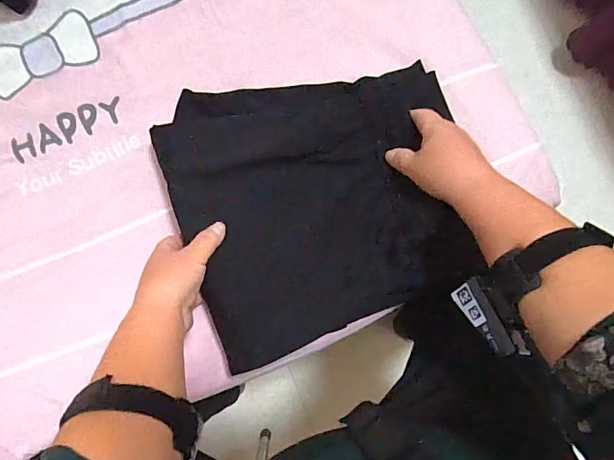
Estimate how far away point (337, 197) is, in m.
0.43
